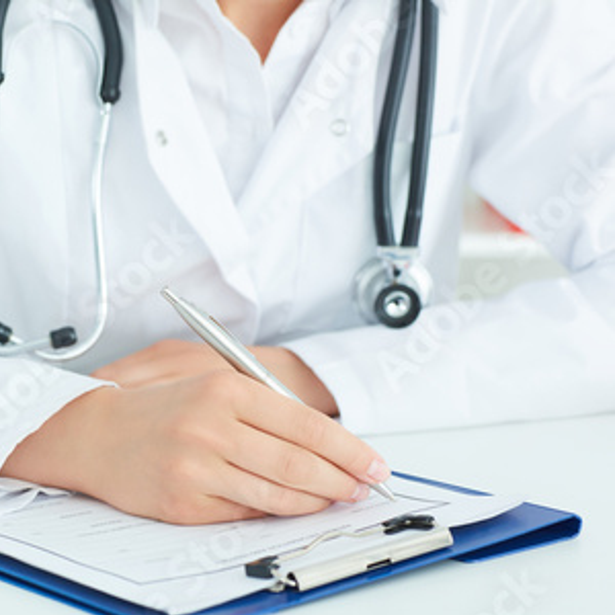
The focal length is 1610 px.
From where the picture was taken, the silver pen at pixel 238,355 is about 0.717 m away.
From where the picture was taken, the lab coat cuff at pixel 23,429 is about 0.713 m away.
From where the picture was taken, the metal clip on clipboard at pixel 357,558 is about 0.592 m away.
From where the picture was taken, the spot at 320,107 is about 0.957 m away.
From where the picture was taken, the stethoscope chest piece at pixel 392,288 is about 0.945 m away.
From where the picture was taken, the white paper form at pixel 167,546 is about 0.630 m away.
